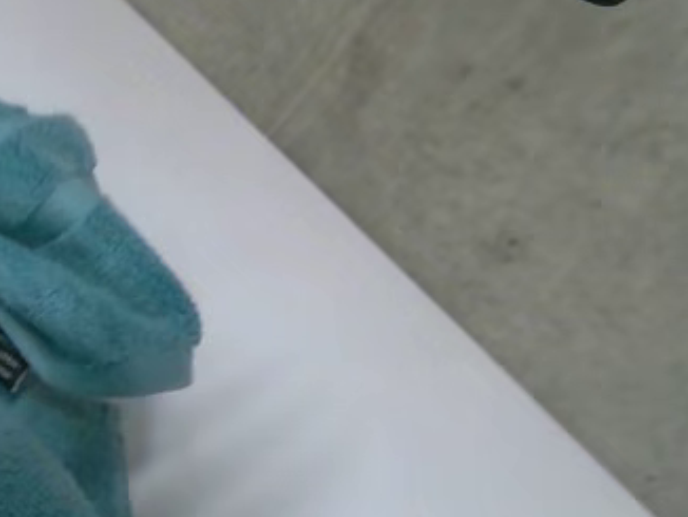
the point at <338, 378> further from lens than the point at <524, 366>
(A) Yes (B) No
=> B
Is the point at <604, 241> or is the point at <212, 311> the farther one from the camera?
(A) the point at <212, 311> (B) the point at <604, 241>
=> B
depth of the point at <682, 22>
(A) 31 cm (B) 57 cm (C) 106 cm
=> B
Distance of the point at <465, 404> from the lens?
(A) 85 cm (B) 119 cm (C) 61 cm (D) 43 cm
=> C
Not the pixel distance, the real one: how far is the point at <682, 22> from the point at <212, 311>?
(A) 79 cm (B) 17 cm (C) 37 cm
=> C
What is the distance between the point at <465, 404> and the point at <524, 366>, measured point to point?
(A) 5 cm (B) 8 cm
=> B
Could you estimate how far the point at <587, 258> is from the camera?
(A) 63 cm (B) 12 cm (C) 21 cm (D) 36 cm
=> A
